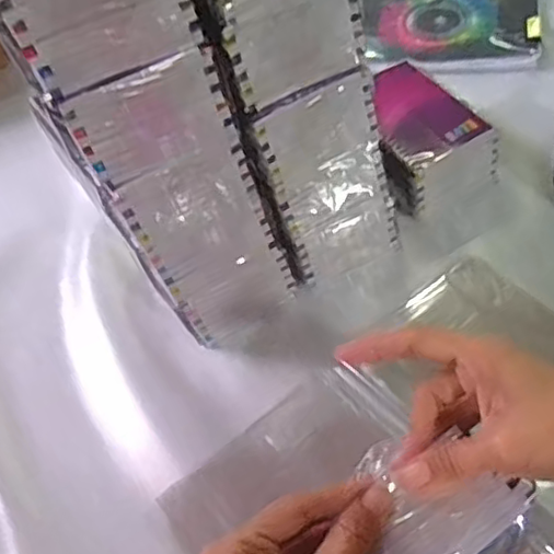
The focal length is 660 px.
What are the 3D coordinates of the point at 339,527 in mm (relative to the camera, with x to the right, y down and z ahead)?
(28, 113, 282)

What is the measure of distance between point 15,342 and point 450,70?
49.0cm

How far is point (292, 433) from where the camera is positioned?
48.0cm

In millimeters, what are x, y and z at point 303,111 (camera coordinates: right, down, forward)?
(23, -105, 463)

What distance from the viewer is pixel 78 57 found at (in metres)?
0.39

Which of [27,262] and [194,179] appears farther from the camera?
[27,262]

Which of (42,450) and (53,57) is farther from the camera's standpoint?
(42,450)

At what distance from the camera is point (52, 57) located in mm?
383

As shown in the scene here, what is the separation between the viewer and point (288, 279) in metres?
0.55

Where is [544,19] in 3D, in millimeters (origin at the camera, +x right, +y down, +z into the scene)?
(290, -272, 717)

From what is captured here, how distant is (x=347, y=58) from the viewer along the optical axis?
1.485 ft

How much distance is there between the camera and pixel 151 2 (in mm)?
387

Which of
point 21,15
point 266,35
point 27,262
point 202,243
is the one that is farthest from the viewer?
point 27,262

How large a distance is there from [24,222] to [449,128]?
40.8 cm

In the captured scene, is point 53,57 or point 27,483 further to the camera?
point 27,483

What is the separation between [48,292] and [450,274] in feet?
1.16

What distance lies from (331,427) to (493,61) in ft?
1.44

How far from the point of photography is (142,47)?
398 millimetres

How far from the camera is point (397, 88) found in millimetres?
618

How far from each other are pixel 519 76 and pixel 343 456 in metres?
0.45

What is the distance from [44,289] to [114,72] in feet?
0.97

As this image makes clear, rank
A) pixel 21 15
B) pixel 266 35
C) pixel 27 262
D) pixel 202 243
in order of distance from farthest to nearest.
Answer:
pixel 27 262
pixel 202 243
pixel 266 35
pixel 21 15

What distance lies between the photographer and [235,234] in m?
0.51
